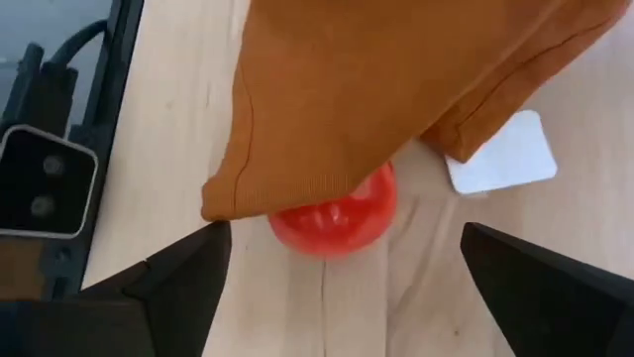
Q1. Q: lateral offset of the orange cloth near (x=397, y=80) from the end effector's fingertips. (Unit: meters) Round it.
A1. right 0.01 meters

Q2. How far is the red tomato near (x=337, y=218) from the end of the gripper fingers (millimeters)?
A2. approximately 7 millimeters

